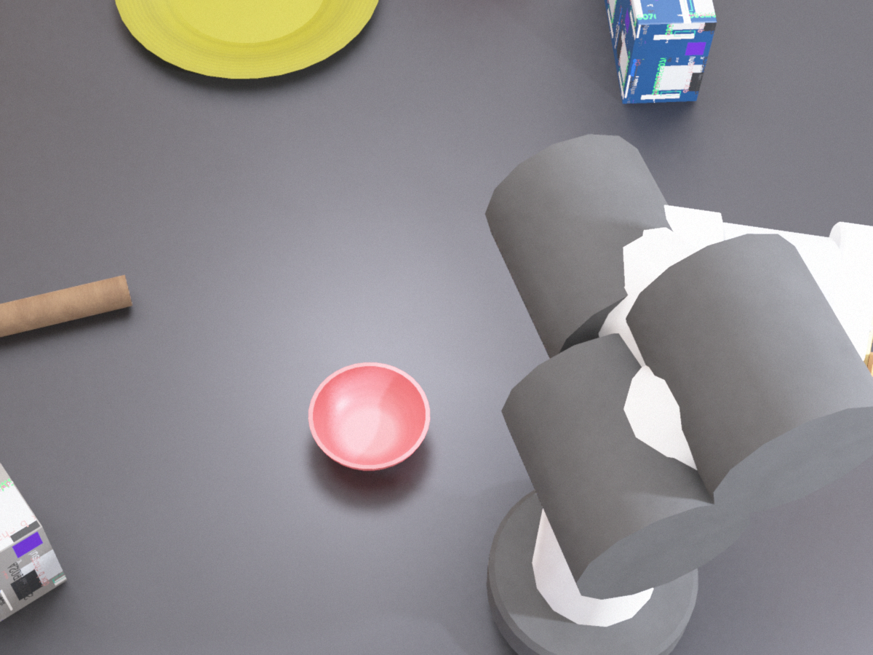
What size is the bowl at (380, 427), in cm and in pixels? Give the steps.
Actual size ≈ 8.5 cm
Opposite edges: (329, 376), (409, 456)
Size in the image = √((409 − 329)² + (456 − 376)²) = 113 px
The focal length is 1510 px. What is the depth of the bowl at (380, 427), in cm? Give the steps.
Distance from the camera = focal length × actual size ÷ size in the image = 1510 × 8.5 ÷ 113 = 113.6 cm
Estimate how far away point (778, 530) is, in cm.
109.5
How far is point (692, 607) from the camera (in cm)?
102.7
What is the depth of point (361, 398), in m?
1.14
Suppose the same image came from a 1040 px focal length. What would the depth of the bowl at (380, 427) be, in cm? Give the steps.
Distance from the camera = focal length × actual size ÷ size in the image = 1040 × 8.5 ÷ 113 = 78.2 cm
